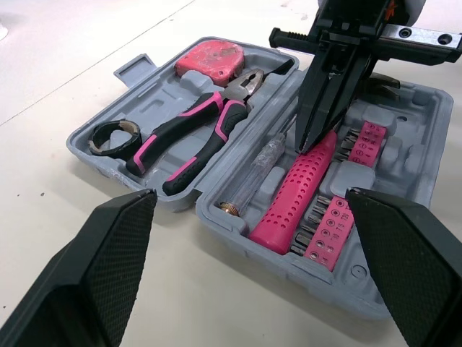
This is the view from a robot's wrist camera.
### In terms of depth, which comes first from the camera: the tool case at (416, 121) or the pink-handled screwdriver at (273, 233)?
The pink-handled screwdriver

### how wide would u say the pink-handled screwdriver at (273, 233) is
2.0 cm

### In three-dimensional space, how far apart are the tool case at (416, 121) and the pink-handled screwdriver at (273, 233)?
15.9 cm

